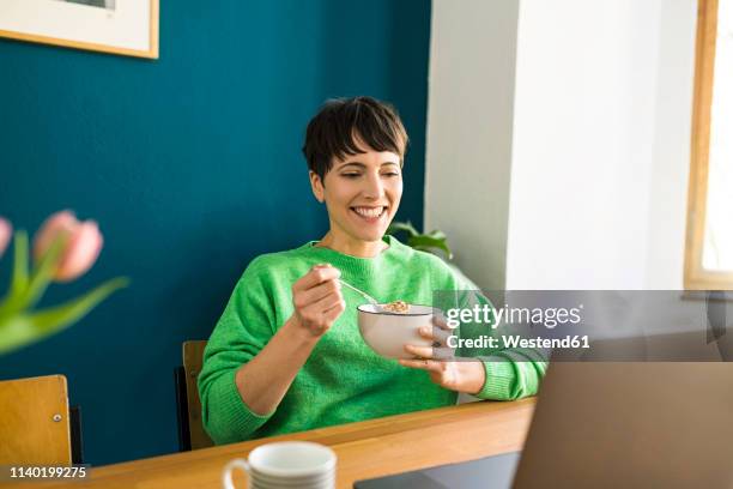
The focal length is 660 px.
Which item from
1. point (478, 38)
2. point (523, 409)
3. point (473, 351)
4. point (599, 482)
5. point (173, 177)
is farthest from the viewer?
point (478, 38)

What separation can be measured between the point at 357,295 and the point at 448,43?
3.93 ft

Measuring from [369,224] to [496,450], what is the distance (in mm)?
540

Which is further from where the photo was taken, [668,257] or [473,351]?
[668,257]

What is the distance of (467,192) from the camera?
7.02 ft

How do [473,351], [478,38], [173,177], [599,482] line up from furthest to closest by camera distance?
1. [478,38]
2. [173,177]
3. [473,351]
4. [599,482]

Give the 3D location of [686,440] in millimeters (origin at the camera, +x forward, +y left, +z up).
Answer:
(587, -287, -176)

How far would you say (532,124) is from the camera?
2047mm

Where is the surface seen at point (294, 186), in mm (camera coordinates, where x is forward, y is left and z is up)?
(1961, 217, 174)

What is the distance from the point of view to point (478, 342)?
143cm

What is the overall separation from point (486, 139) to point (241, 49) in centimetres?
80

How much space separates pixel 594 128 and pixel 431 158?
0.56m

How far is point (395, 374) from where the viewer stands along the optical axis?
1.31m

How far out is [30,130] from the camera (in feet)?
5.20

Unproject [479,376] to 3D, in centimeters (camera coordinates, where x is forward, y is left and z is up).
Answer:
(119, -21, -24)

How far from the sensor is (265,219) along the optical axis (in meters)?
1.92

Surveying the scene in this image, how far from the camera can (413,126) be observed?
223 centimetres

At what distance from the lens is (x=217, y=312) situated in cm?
184

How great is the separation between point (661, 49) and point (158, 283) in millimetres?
1943

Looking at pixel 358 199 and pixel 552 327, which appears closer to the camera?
pixel 358 199

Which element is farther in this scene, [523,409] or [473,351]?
[473,351]

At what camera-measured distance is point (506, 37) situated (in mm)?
2023

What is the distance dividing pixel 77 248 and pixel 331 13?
1901 mm
